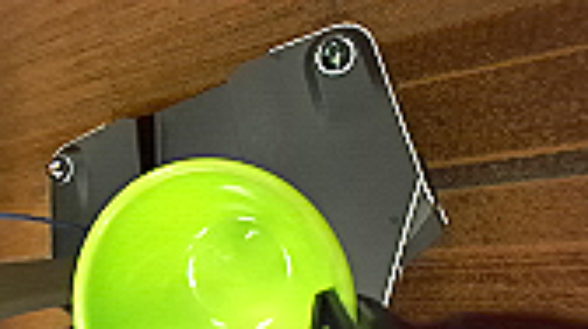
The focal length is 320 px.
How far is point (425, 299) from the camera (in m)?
0.623
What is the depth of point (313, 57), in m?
0.442
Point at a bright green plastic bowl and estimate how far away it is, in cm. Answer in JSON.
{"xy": [211, 253], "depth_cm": 16.8}
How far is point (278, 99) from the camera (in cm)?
45.6
